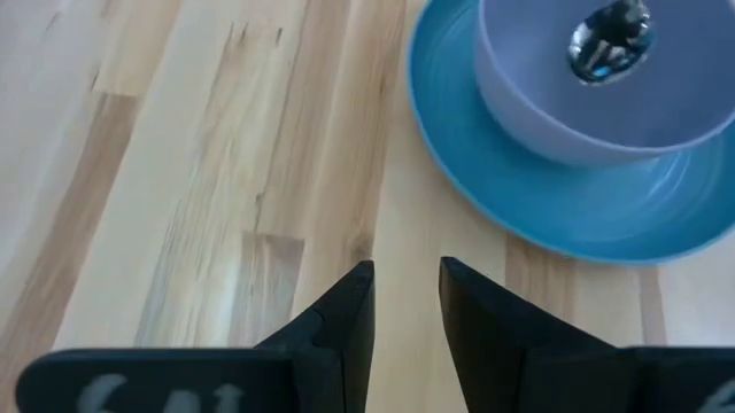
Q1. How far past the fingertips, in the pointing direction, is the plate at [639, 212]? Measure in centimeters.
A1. 14 centimeters ahead.

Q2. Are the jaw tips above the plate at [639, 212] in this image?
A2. No.

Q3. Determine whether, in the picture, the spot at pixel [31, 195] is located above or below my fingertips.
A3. In the picture, the spot at pixel [31, 195] is above the fingertips.

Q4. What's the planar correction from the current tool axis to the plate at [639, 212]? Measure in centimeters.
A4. In the end effector's frame, pointing the fingers straight at the plate at [639, 212] calls for a shift of 17 centimeters to the right and 3 centimeters down.

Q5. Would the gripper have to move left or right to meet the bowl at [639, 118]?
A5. Right, judging by the image.

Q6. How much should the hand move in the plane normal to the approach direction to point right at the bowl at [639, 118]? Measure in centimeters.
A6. The in-plane displacement from the gripper axis to the bowl at [639, 118] amounts to 17 centimeters to the right and 3 centimeters up.

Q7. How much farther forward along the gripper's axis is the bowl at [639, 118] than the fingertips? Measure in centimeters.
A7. 16 centimeters forward.

